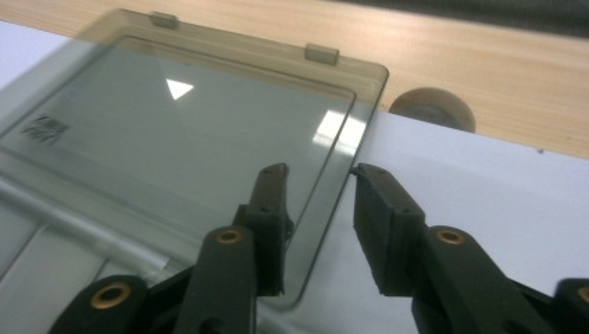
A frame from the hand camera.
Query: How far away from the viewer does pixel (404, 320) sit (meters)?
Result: 0.124 m
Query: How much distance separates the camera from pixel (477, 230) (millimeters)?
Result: 134 mm
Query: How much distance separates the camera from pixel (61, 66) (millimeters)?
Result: 208 mm
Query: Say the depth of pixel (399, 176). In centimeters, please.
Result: 14.8 cm
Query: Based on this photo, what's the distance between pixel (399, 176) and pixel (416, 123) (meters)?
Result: 0.032 m
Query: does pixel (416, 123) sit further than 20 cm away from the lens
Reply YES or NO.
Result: NO
